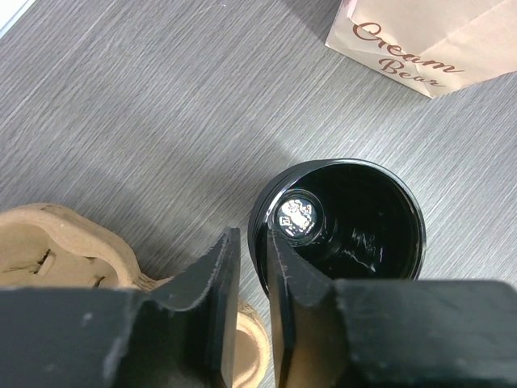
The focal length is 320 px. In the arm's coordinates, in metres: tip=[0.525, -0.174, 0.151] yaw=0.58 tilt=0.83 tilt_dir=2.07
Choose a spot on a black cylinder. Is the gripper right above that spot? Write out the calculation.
Black cylinder: pixel (345, 213)
Going straight down, the gripper lands at: (251, 233)
Gap right in the picture ≈ 0.067 m
Gap up in the picture ≈ 0.002 m
Picture right, in the arm's axes = (cos(yaw), sin(yaw)) = (cos(0.58), sin(0.58)) = (0.836, 0.548)
Picture up, in the arm's axes = (-sin(yaw), cos(yaw)) = (-0.548, 0.836)
Move = gap right * picture right + gap up * picture up = 0.067 * (0.836, 0.548) + 0.002 * (-0.548, 0.836) = (0.055, 0.038) m
Target = tip + move = (0.525, -0.174) + (0.055, 0.038) = (0.580, -0.136) m
Length of the move = sqrt(0.055^2 + 0.038^2) = 0.067 m
Lined up (within 0.02 m)? 0.067 >= 0.02, so no
